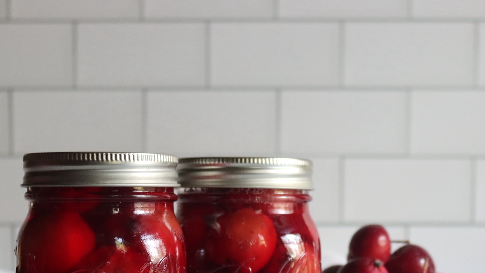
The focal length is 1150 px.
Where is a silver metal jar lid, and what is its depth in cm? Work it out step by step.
Pixel: (100, 169)
Endpoints: (24, 169), (174, 169)
Size in pixels = 174 − 24 = 150 px
Actual size ≈ 6.9 cm
Depth = focal length × actual size / size in pixels = 1150 × 6.9 / 150 = 52.9 cm
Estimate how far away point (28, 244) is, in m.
0.53
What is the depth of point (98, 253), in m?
0.53
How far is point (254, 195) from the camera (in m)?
0.58
